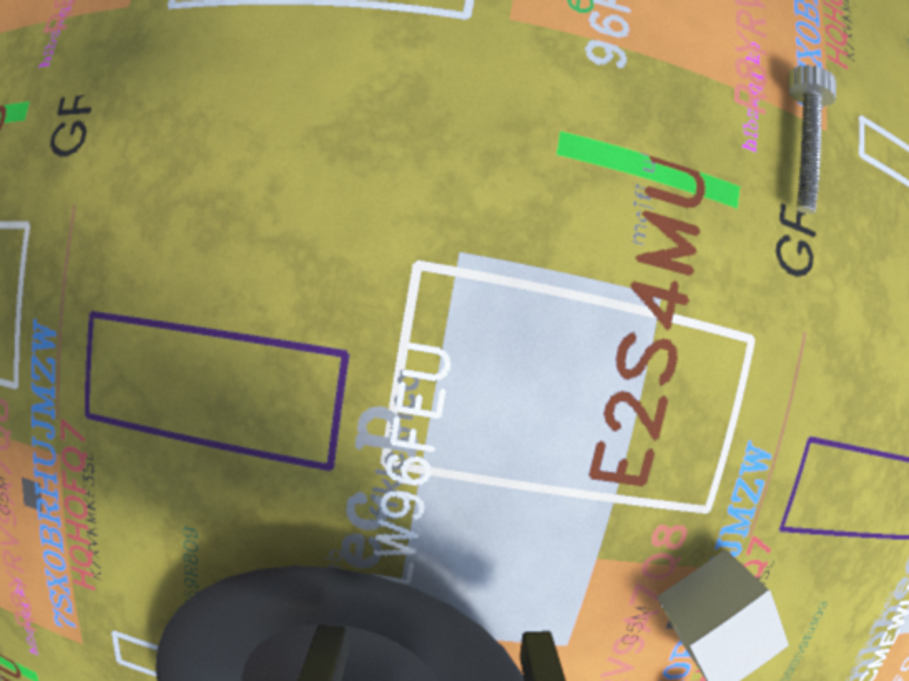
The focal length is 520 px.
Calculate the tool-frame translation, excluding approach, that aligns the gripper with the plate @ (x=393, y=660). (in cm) 1.6cm to the left and 2.9cm down
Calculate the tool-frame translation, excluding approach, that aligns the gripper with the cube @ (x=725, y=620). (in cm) 9.9cm to the right and 0.2cm up
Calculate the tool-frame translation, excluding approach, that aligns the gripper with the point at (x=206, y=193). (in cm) 7.6cm to the left and 14.1cm up
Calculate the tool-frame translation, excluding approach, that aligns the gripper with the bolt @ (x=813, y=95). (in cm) 13.8cm to the right and 18.6cm up
